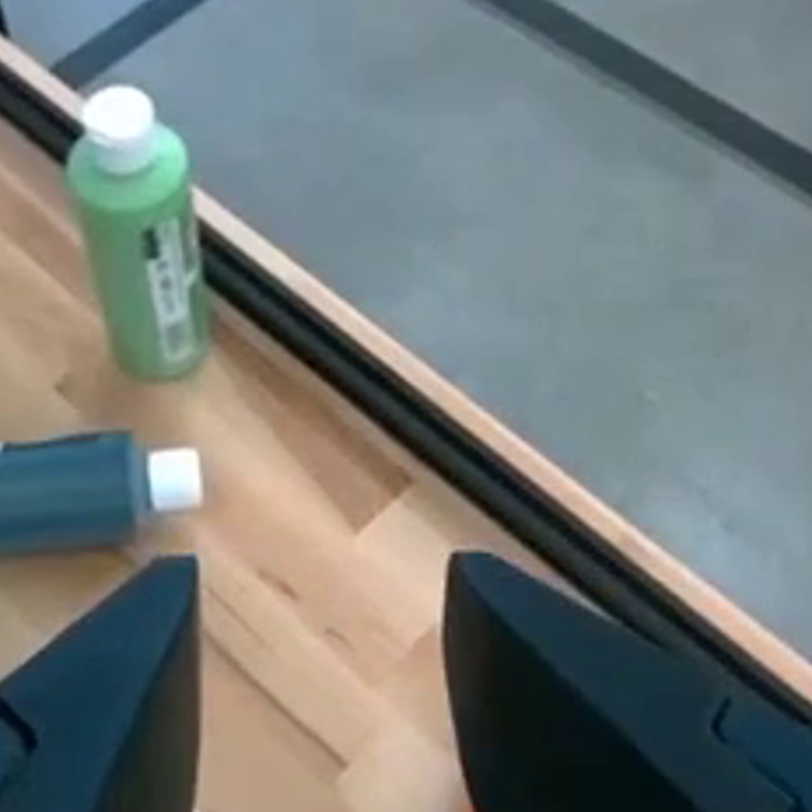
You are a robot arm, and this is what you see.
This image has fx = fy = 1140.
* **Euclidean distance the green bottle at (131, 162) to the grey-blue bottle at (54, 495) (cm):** 14.5
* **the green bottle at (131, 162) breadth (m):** 0.046
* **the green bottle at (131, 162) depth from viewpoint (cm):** 46.3
